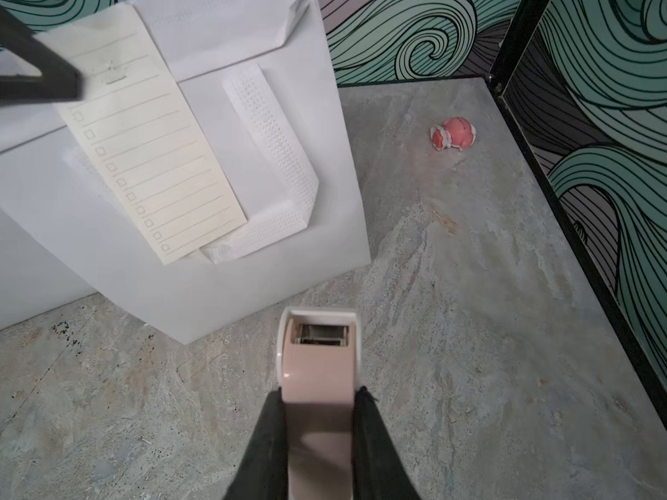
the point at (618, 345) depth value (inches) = 13.4
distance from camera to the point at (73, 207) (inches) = 7.0
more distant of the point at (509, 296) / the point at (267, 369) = point at (509, 296)
